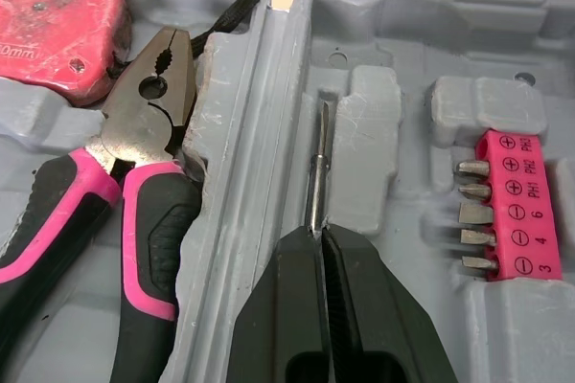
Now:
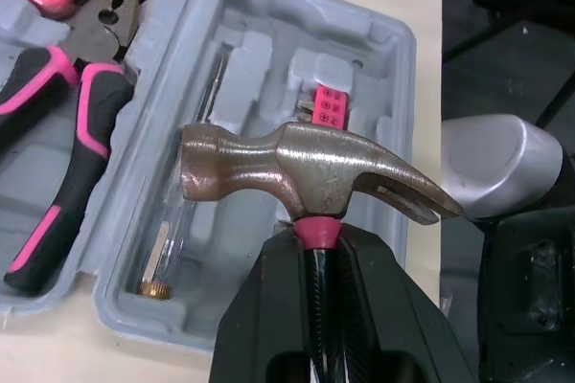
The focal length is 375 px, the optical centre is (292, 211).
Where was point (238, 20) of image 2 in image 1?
[332, 53]
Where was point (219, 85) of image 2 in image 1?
[329, 164]
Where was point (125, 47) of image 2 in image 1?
[181, 128]
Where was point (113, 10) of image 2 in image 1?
[159, 75]
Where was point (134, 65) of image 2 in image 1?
[198, 154]
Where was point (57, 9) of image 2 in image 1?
[88, 91]
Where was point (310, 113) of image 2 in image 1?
[486, 182]
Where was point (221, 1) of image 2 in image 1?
[309, 31]
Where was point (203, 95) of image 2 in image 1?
[307, 185]
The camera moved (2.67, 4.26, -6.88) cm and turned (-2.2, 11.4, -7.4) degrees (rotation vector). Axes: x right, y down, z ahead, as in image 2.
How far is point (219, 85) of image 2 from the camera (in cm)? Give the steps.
Same point in image 1: (329, 164)
Lens distortion: small
Without the rotation = (329, 164) rotated by (2.2, -11.4, 7.4) degrees = (261, 150)
Shift in y = 150 - 85 = 65 px
Pixels from centre = 150 - 211 = -61 px
Depth = (focal length * move down - pixels from centre * move ahead) / shift = (375 * 4.26 - (-61) * (-6.88)) / 65 = (1597.5 - 419.68) / 65 = 1177.82 / 65 = 18.1 cm
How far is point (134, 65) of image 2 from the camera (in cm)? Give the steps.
Same point in image 1: (198, 154)
Lens distortion: small
Without the rotation = (198, 154) rotated by (2.2, -11.4, 7.4) degrees = (123, 117)
Shift in y = 117 - 65 = 52 px
Pixels from centre = 117 - 211 = -94 px
Depth = (focal length * move down - pixels from centre * move ahead) / shift = (375 * 4.26 - (-94) * (-6.88)) / 52 = (1597.5 - 646.72) / 52 = 950.78 / 52 = 18.3 cm
